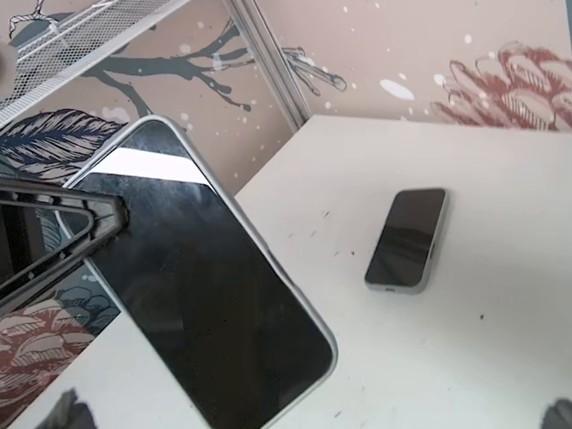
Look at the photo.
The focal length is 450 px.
Measure the width of the phone at x=410, y=232 from the image.

7 cm

Depth to the phone at x=410, y=232, please.

54 cm

